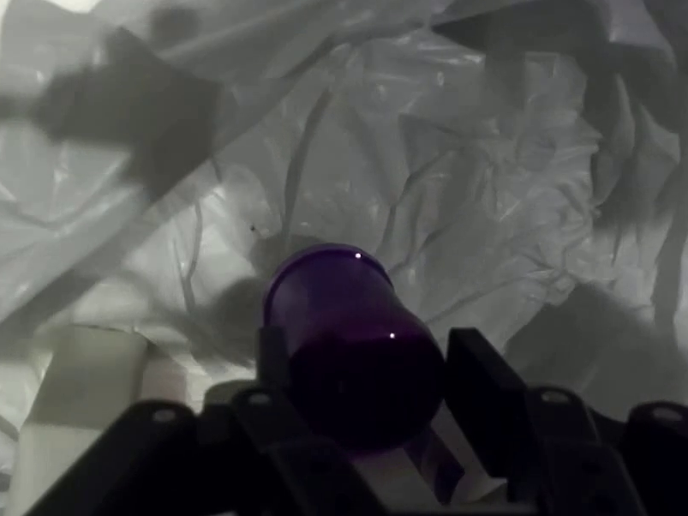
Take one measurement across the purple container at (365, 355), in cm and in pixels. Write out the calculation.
Actual size ≈ 6.5 cm
Edges: (284, 262), (412, 437)
Size in pixels = sqrt((412 - 284)^2 + (437 - 262)^2) = 217 px
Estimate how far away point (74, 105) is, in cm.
13.7
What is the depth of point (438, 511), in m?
0.096
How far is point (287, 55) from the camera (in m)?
0.144
